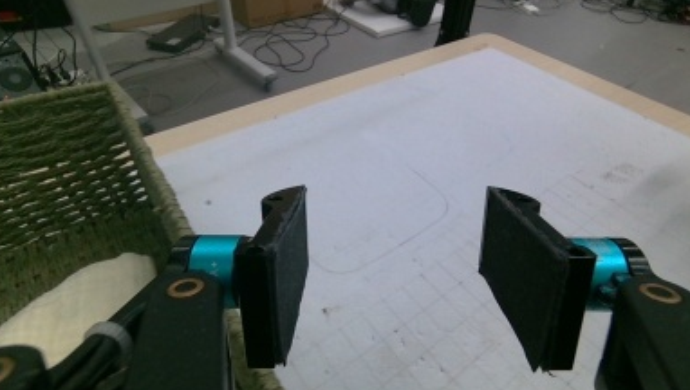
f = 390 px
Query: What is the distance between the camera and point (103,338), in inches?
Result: 2.5 in
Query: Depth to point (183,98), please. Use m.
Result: 1.704 m
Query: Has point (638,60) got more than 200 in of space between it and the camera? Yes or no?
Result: No
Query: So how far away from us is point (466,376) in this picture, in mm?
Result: 251 mm
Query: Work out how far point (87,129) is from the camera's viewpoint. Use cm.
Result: 28.6 cm
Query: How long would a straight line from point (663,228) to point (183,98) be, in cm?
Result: 173.3 cm
